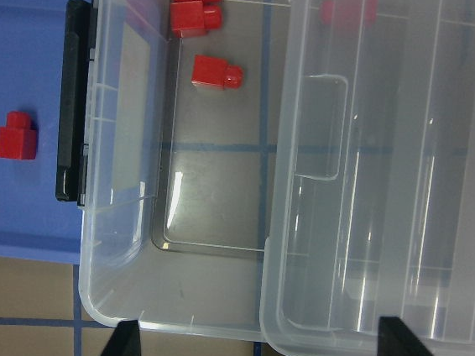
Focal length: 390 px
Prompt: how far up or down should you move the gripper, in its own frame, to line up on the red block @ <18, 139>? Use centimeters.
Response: 7.9 up

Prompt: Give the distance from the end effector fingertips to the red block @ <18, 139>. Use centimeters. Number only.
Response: 41.2

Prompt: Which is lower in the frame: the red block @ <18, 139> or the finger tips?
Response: the finger tips

